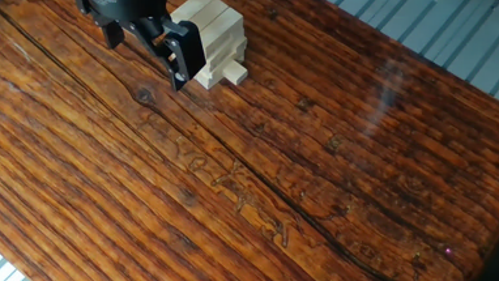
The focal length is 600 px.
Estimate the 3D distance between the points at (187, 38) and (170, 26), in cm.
1.8
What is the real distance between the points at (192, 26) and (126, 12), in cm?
6.0
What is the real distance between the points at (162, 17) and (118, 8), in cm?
4.8
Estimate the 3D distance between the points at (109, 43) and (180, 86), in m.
0.098
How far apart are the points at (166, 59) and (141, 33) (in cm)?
3.5
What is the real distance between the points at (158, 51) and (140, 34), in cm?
2.4
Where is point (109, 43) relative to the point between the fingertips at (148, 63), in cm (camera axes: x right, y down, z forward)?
-4.2, -2.1, -0.1
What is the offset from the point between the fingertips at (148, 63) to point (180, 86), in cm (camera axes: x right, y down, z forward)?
3.9, 2.7, -3.0
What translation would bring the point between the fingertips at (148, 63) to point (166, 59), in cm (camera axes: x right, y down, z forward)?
3.0, 0.2, -6.8
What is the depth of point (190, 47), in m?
0.558
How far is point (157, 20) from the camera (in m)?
0.551
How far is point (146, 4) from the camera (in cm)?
52.4
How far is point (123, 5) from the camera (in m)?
0.515
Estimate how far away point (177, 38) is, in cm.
53.9
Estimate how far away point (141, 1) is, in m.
0.518
